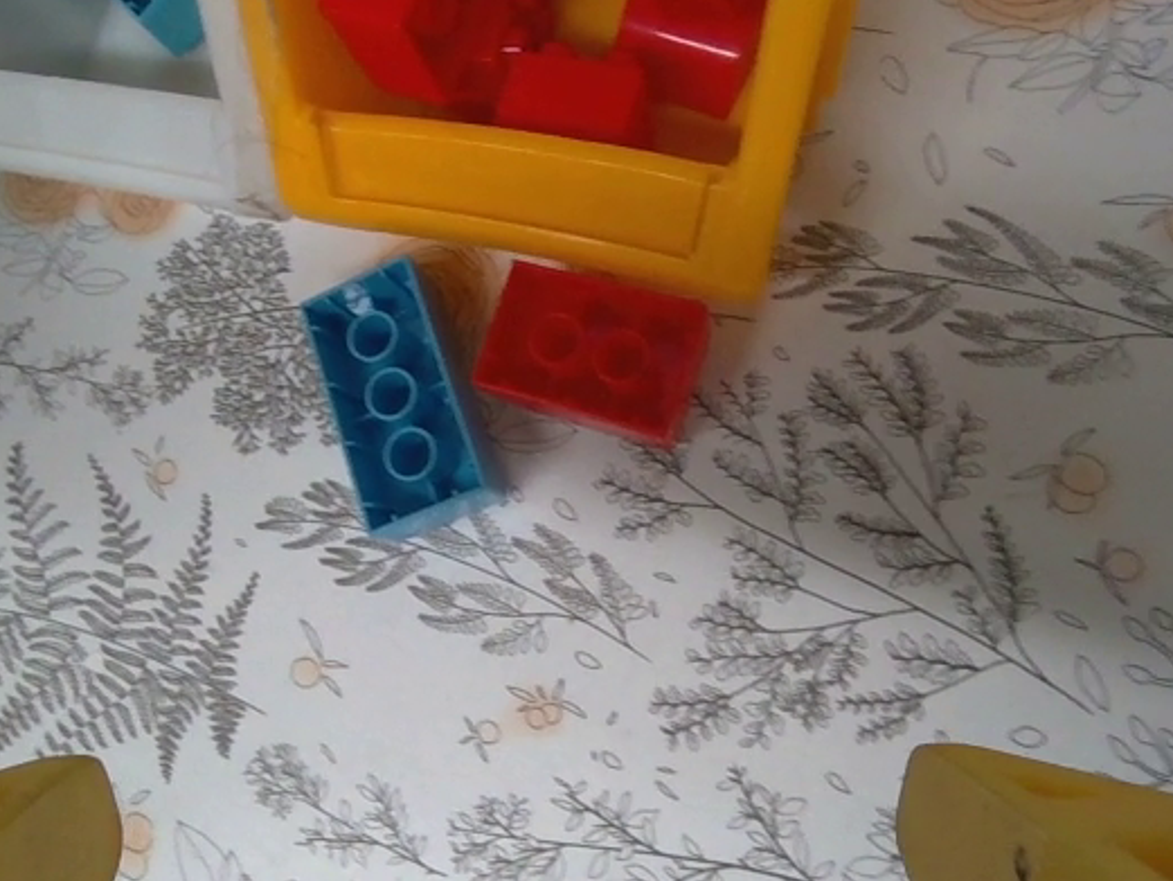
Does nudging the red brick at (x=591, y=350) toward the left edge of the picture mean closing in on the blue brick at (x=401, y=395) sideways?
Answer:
Yes.
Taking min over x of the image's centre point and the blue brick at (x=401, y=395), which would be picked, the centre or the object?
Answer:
The object.
